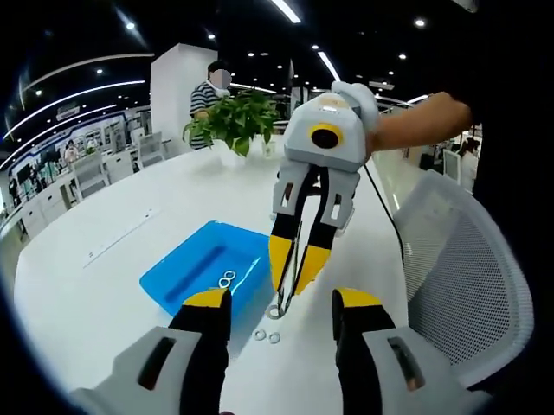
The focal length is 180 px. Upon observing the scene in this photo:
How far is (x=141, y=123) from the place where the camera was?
3.339 m

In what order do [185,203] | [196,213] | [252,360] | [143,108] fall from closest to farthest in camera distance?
[252,360] → [196,213] → [185,203] → [143,108]

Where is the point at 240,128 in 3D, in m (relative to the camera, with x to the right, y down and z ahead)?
(-0.152, -0.300, 0.628)

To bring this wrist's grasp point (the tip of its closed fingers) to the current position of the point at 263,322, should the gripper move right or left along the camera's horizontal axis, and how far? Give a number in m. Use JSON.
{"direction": "left", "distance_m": 0.025}

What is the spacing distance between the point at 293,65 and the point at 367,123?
198.3 centimetres

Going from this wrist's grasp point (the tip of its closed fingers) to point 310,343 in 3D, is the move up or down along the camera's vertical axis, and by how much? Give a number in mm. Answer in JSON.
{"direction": "down", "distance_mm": 98}

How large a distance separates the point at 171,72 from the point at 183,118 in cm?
97.9

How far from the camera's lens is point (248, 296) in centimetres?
21.9

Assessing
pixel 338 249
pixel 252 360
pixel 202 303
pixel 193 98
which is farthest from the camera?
pixel 193 98

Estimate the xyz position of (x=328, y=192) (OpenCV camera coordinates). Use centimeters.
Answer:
(4.6, -1.6, 17.2)

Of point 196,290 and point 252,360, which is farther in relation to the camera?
point 196,290

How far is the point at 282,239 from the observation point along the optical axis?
15.7 cm

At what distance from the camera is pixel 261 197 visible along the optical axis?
1.646 feet

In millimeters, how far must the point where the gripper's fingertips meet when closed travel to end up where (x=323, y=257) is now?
50

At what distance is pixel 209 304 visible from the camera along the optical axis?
80mm

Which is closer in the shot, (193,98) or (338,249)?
(338,249)

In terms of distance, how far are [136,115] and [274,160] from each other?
489.8 cm

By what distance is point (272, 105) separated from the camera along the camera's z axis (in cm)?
69.0

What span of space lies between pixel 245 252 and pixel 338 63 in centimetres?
510.2

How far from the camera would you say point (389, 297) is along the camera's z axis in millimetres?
212

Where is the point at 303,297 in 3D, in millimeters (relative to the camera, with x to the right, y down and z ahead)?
(31, 122, 227)

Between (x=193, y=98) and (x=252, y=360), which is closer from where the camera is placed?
(x=252, y=360)

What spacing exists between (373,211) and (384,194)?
15.3cm

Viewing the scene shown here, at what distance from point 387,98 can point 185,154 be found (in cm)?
630.1

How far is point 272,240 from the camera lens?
0.158 meters

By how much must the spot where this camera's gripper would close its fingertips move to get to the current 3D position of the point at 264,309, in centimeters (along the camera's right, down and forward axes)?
(-2.5, 7.3, 9.4)

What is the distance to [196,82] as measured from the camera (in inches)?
99.20
